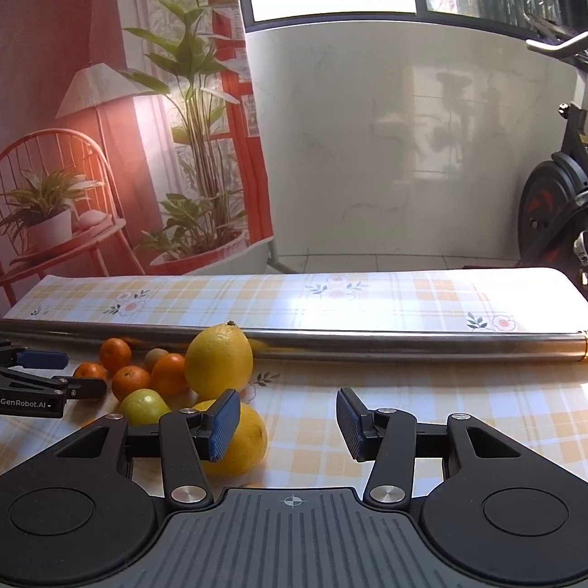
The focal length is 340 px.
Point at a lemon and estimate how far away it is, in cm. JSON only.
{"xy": [220, 362], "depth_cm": 25.3}
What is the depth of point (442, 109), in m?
0.973
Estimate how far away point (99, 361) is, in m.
0.333
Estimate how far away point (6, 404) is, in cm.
16.2
